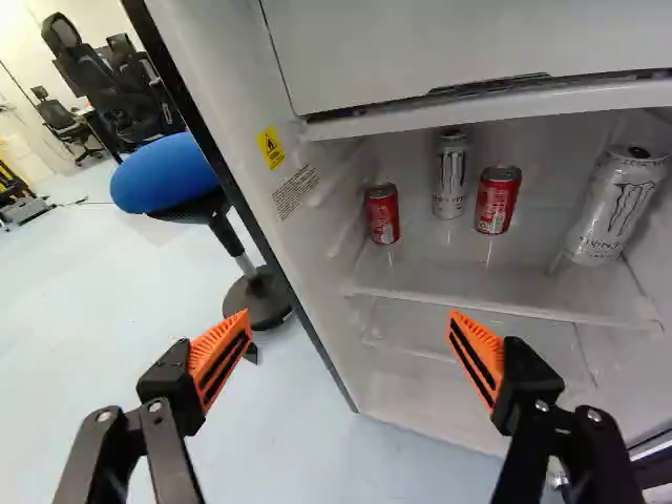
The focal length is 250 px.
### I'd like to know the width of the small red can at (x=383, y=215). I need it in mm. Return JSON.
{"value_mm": 56}

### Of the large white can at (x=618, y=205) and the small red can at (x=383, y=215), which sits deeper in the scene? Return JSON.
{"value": "small red can"}

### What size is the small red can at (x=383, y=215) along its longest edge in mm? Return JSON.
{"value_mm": 108}

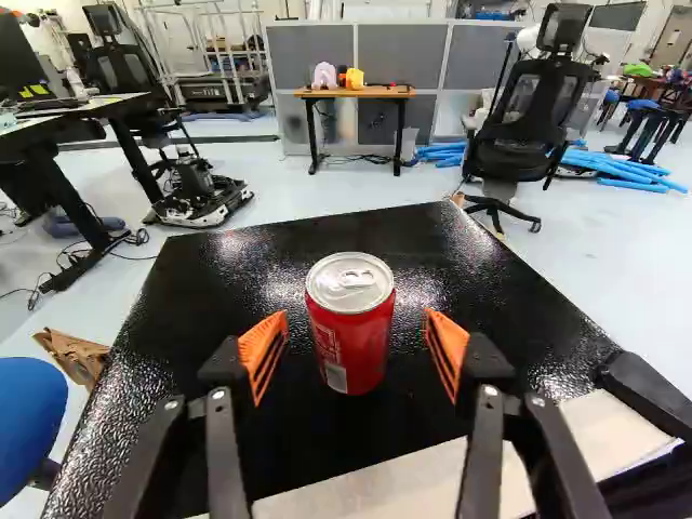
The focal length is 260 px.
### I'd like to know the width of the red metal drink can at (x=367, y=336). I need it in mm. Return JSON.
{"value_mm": 51}

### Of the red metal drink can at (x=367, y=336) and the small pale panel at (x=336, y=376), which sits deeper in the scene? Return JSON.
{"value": "small pale panel"}

